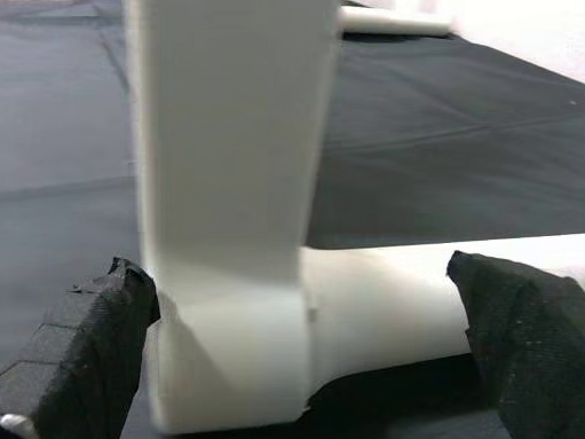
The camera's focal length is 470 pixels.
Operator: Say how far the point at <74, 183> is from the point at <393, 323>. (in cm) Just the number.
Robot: 18.4
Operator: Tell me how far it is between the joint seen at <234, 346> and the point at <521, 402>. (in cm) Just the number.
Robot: 5.8
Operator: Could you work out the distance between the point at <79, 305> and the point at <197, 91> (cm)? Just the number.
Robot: 4.2
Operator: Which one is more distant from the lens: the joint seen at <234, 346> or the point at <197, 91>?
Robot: joint seen at <234, 346>
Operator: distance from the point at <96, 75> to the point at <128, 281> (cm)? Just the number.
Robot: 36.4
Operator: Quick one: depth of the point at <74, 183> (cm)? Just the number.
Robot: 23.7
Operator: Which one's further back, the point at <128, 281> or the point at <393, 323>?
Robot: point at <393, 323>
